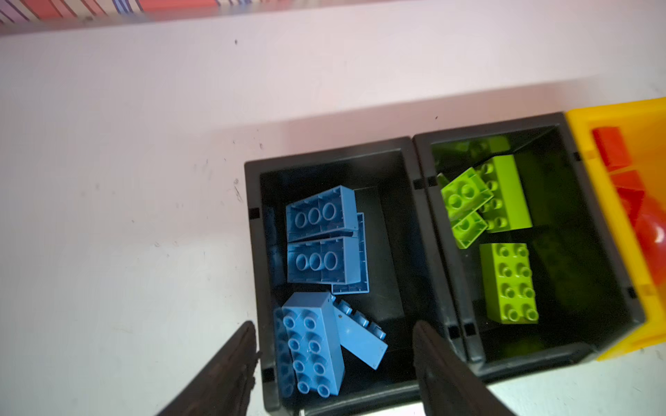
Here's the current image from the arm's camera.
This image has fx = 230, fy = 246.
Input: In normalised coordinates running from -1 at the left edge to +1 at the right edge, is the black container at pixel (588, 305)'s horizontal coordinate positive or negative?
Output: Positive
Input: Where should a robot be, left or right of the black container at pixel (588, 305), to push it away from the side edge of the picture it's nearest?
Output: Right
